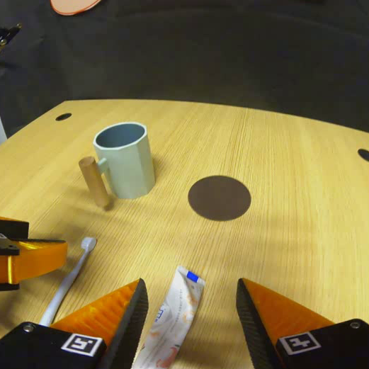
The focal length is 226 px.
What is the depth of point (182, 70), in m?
0.499
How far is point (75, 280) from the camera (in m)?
0.225
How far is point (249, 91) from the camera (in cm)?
49.5
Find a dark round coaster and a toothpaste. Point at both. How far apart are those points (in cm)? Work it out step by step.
Dark round coaster: pixel (218, 198), depth ~ 31.2 cm
Toothpaste: pixel (167, 325), depth ~ 17.7 cm
Gap across the image ~ 14.5 cm
Depth gap = 31.2 - 17.7 = 13.5 cm
Straight-line distance = sqrt(gap across the image**2 + depth gap**2) = sqrt(14.5**2 + 13.5**2) = 19.8 cm
